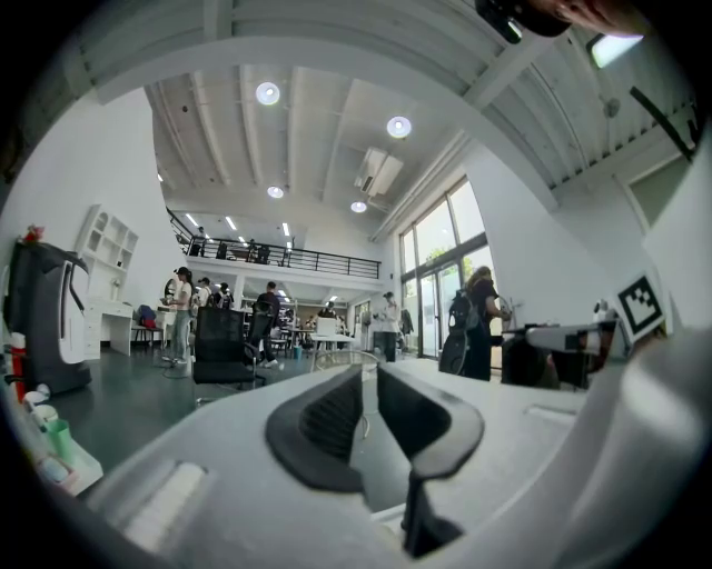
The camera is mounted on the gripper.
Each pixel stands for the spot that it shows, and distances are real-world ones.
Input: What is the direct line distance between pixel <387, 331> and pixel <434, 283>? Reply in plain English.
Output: A straight line from pixel <387, 331> to pixel <434, 283> would be 2.02 meters long.
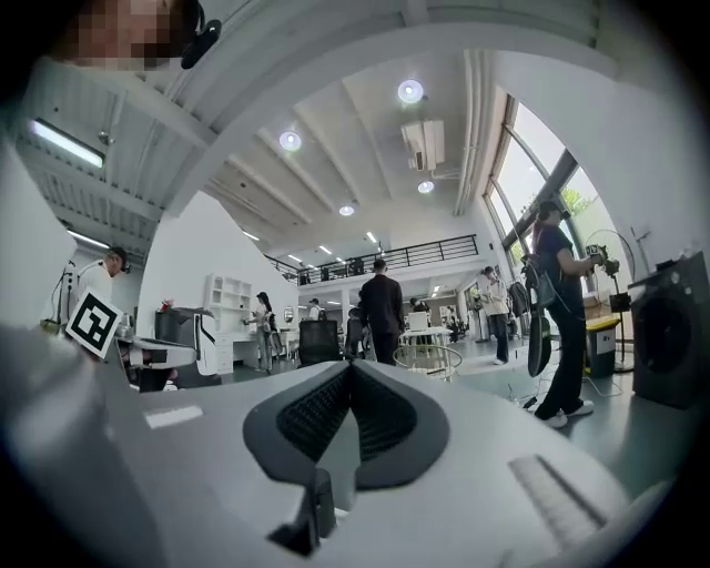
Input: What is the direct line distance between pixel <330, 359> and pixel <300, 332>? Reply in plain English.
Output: A straight line from pixel <330, 359> to pixel <300, 332> would be 0.48 meters long.
